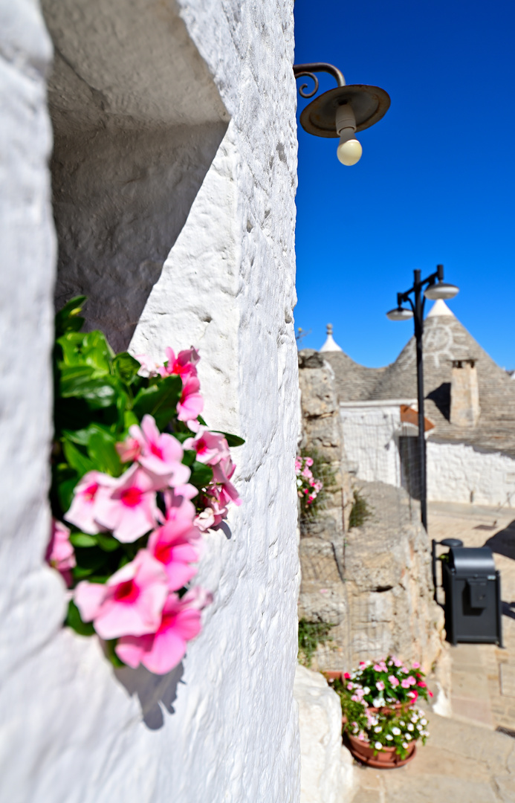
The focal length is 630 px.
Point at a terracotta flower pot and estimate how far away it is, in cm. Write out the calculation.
Position in the image: (381, 756)
Endpoints: (347, 746), (411, 760)
Size in pixels = √((411 − 347)² + (760 − 746)²) = 66 px
Physical size ≈ 41.5 cm
Depth = focal length × physical size / size in pixels = 630 × 41.5 / 66 = 396.1 cm
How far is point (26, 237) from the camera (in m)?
1.273
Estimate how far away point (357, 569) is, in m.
4.999
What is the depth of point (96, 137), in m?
1.911
